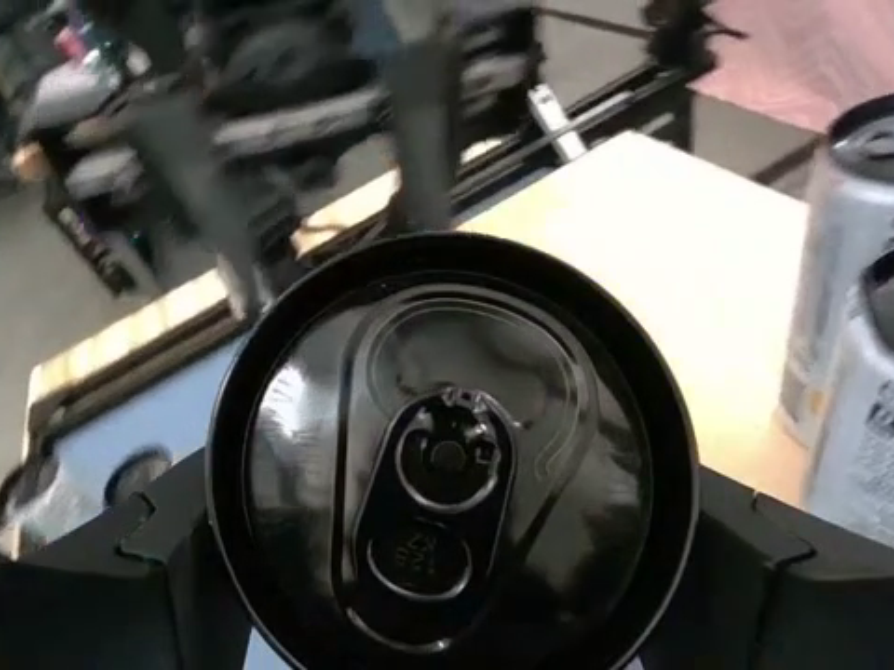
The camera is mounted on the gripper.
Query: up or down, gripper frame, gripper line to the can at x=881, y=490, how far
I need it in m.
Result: 0.046m down
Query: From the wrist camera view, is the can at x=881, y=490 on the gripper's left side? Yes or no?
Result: No
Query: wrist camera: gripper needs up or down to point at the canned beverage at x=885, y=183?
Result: Up
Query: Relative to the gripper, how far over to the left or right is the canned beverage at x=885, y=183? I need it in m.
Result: 0.161m right
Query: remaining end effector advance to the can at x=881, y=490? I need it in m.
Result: 0.055m
